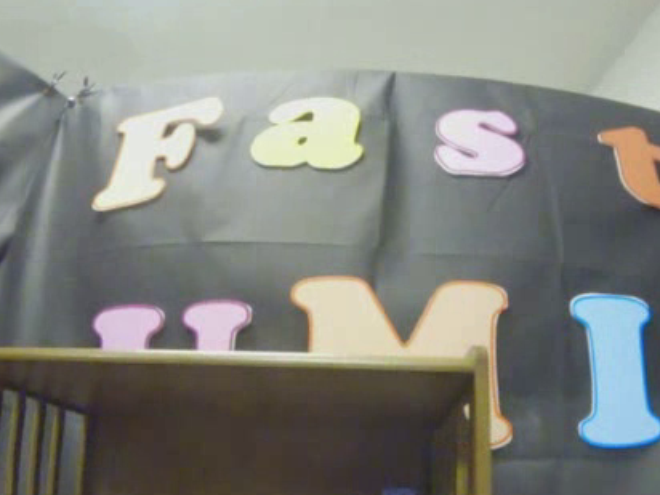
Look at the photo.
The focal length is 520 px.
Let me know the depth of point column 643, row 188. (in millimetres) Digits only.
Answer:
1006
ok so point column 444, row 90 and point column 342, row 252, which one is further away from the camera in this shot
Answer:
point column 444, row 90
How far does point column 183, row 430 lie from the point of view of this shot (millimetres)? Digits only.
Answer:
731
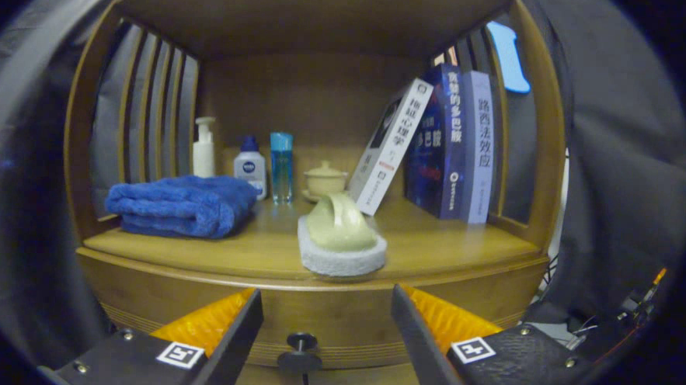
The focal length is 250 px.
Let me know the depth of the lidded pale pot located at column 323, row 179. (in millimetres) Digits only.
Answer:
434
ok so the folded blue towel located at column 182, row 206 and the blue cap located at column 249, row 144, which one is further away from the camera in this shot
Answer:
blue cap
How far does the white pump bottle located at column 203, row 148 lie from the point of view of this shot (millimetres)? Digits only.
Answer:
441
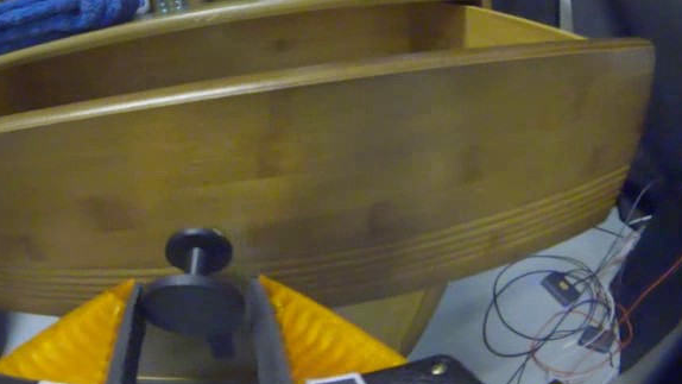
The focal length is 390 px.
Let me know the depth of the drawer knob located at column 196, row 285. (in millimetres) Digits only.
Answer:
124
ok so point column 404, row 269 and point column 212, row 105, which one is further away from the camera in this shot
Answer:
point column 404, row 269
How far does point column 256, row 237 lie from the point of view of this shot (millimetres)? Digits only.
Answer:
164
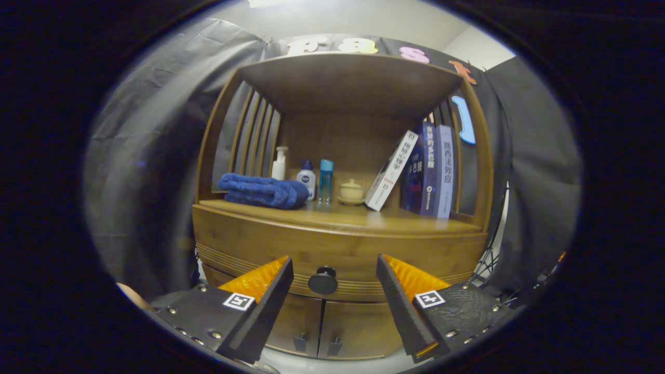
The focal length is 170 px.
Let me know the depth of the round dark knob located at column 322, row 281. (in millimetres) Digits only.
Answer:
185
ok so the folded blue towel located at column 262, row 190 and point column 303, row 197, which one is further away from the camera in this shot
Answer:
point column 303, row 197
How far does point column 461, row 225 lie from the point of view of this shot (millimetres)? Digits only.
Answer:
244
